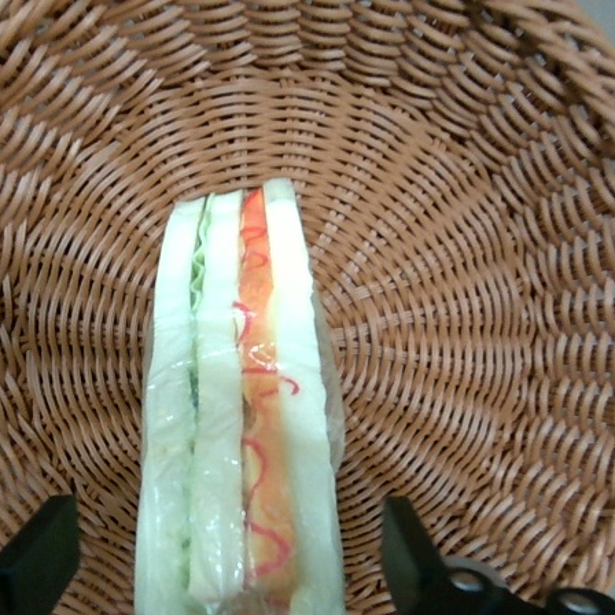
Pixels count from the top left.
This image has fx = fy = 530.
The left-right offset of the round woven wicker basket at [490, 316] with respect to the end effector is 10 cm to the right.
The depth of the round woven wicker basket at [490, 316] is 22 cm.
The vertical component of the round woven wicker basket at [490, 316]'s offset from the gripper axis, in the wrist image, is 5 cm up.
